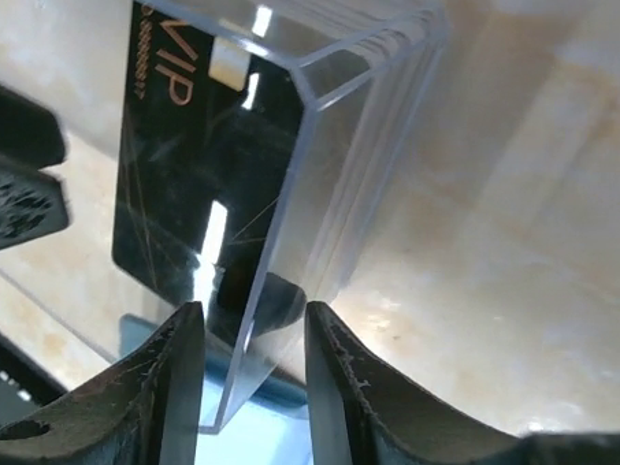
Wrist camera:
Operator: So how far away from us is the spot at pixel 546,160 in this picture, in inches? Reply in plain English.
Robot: The z-distance from the camera to the spot at pixel 546,160 is 5 inches.
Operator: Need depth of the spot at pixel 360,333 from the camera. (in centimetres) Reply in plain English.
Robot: The range from the camera to the spot at pixel 360,333 is 18 centimetres.
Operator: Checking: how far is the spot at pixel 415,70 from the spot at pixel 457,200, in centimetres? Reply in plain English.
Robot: distance from the spot at pixel 415,70 to the spot at pixel 457,200 is roughly 3 centimetres
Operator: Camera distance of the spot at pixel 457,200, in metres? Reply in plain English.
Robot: The camera sees the spot at pixel 457,200 at a depth of 0.15 metres.
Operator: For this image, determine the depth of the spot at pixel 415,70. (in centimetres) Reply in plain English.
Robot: The spot at pixel 415,70 is at a depth of 14 centimetres.
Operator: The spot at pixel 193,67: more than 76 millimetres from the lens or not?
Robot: yes
